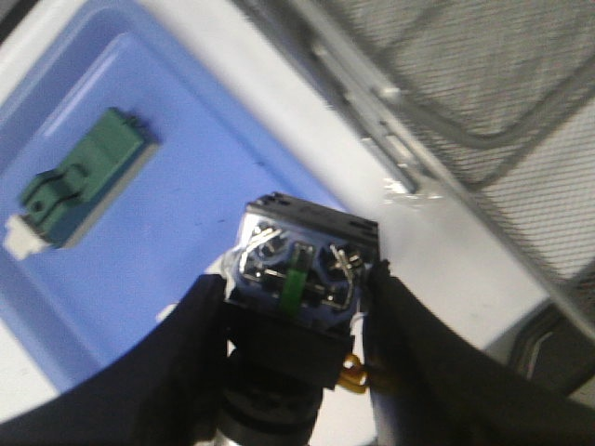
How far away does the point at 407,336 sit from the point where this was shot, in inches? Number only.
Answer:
3.4
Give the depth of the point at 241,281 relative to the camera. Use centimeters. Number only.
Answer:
11.4
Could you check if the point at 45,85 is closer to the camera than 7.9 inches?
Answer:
no
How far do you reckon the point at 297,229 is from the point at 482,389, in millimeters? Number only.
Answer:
57
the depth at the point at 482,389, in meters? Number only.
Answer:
0.067
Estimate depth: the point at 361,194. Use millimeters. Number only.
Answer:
353
